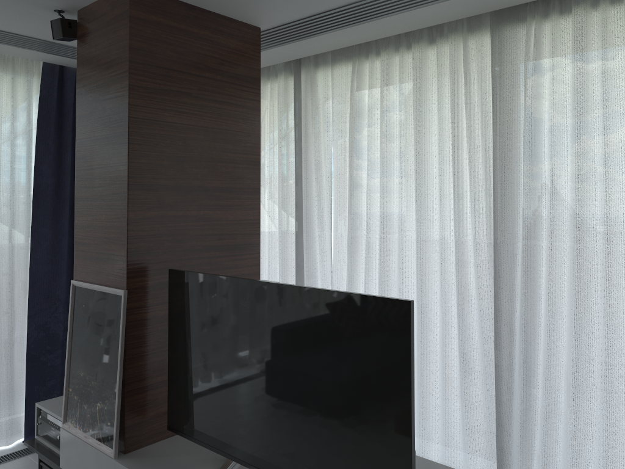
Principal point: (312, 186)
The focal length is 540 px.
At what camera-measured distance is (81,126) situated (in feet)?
8.69

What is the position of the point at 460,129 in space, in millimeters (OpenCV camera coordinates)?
(807, -312, 2939)

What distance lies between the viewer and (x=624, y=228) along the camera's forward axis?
7.97 ft

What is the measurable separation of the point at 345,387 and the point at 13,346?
278cm

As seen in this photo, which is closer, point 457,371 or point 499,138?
point 499,138

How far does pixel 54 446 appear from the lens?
2.77 m

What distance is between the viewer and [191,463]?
2.23m

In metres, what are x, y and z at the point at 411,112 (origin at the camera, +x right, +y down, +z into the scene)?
(0.59, -0.44, 3.20)

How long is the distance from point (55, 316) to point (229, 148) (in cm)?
196

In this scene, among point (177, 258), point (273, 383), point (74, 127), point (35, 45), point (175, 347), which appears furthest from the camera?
point (74, 127)

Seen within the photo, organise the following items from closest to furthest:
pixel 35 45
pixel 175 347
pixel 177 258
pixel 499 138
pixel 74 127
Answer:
pixel 175 347 < pixel 177 258 < pixel 499 138 < pixel 35 45 < pixel 74 127

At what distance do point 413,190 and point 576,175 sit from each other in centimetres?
94

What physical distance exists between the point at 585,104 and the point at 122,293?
7.37 ft

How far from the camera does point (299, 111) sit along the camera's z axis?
3.75m

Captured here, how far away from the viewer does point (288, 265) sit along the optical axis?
3.78 meters

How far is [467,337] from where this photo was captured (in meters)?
2.88

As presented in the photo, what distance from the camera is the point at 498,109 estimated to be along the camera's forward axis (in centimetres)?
278

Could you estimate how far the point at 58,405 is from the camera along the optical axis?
2878 mm

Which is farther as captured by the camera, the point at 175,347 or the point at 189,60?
the point at 189,60

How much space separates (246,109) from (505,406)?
6.67 ft

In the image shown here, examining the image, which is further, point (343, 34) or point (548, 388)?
point (343, 34)

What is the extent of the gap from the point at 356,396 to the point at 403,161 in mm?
1731

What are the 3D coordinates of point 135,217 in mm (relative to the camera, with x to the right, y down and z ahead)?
(-779, 138, 2378)
